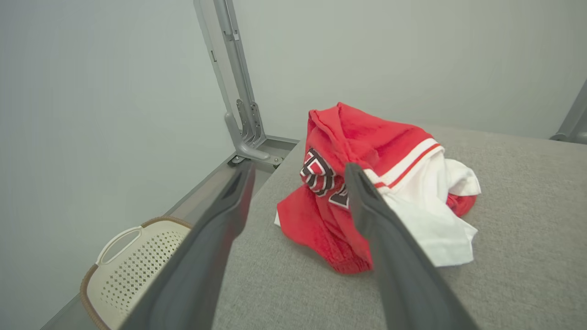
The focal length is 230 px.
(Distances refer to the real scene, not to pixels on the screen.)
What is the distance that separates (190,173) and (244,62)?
1.296ft

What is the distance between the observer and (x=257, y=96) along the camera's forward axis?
786 millimetres

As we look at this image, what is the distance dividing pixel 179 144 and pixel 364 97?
1.782 feet

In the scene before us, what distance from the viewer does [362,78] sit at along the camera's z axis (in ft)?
2.010

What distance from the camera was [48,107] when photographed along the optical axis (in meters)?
0.368

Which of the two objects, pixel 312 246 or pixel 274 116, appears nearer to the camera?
pixel 312 246

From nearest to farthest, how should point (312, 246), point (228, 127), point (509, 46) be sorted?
1. point (312, 246)
2. point (509, 46)
3. point (228, 127)

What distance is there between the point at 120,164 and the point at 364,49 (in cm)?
65.1

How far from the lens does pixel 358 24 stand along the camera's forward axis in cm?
54.5

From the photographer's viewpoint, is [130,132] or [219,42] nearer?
[130,132]

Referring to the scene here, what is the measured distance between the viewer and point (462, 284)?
17.8 cm

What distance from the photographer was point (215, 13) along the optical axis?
637mm

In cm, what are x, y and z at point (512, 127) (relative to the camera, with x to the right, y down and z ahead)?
(54.3, -7.5, 53.5)

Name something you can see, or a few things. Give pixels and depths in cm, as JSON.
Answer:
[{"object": "pale perforated basket", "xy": [137, 257], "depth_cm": 50.6}]

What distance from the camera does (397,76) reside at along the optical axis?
1.894ft

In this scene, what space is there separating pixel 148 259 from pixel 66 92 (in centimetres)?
39.1

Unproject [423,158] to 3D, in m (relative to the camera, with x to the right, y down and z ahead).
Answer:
(0.111, 0.000, 0.190)

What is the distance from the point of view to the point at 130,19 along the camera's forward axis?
45.5 cm
